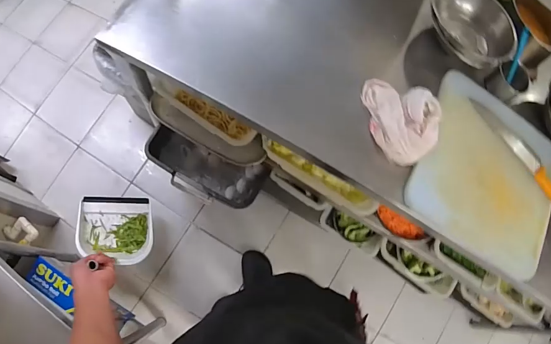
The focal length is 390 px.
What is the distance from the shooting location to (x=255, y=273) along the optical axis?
56.79 inches

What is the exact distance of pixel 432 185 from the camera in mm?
723

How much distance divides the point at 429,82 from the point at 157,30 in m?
0.637

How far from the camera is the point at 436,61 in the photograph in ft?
2.797

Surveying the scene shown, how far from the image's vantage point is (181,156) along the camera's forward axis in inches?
50.10

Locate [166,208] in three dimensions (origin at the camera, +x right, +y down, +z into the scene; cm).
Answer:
(-45.9, 15.7, 158.4)

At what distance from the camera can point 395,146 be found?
0.724 meters

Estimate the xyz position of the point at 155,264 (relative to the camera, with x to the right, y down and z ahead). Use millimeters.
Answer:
(-479, 391, 1505)

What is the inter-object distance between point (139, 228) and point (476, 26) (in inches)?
50.37

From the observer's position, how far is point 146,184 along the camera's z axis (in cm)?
157.8

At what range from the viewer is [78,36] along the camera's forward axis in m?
1.714

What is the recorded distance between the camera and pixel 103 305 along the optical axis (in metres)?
0.563

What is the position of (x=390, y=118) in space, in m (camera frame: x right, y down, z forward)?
(0.230, -0.099, 0.735)

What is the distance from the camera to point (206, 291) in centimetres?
148.3
